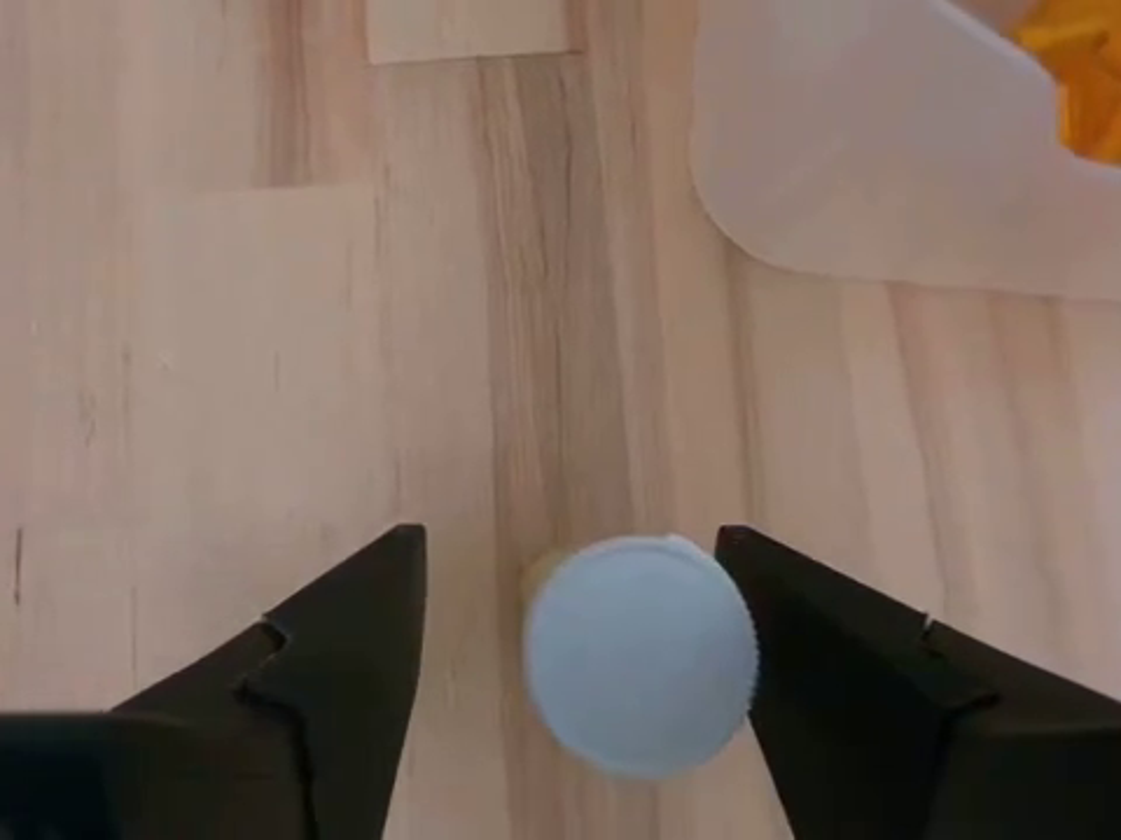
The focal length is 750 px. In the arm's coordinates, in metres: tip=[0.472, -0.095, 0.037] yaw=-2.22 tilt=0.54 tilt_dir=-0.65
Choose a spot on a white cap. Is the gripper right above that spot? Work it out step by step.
White cap: pixel (641, 642)
Going straight down, the gripper lands at: (583, 548)
Gap right in the picture ≈ 0.003 m
Gap up in the picture ≈ -0.010 m
Picture right, in the arm's axes = (cos(yaw), sin(yaw)) = (cos(-2.22), sin(-2.22)) = (-0.605, -0.797)
Picture up, in the arm's axes = (-sin(yaw), cos(yaw)) = (0.797, -0.605)
Move = gap right × picture right + gap up × picture up = 0.003 × (-0.605, -0.797) + (-0.010) × (0.797, -0.605) = (-0.010, 0.004) m
Goal = tip + move = (0.472, -0.095) + (-0.010, 0.004) = (0.462, -0.091) m
Distance to move = √((-0.010)² + 0.004²) = 0.011 m
Lined up (within 0.02 m)? 0.011 < 0.02, so yes
